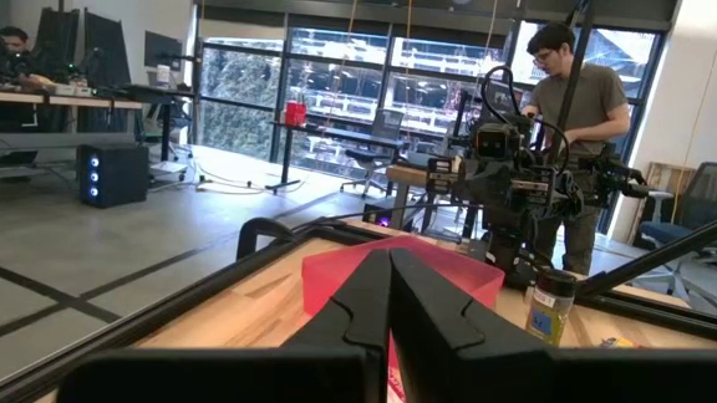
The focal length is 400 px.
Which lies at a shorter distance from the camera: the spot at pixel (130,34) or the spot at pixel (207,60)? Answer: the spot at pixel (130,34)
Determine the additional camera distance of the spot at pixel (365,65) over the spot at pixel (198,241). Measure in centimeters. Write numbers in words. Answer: one hundred seventy-eight centimetres
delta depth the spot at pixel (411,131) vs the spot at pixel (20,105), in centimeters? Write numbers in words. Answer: one hundred seventy-four centimetres
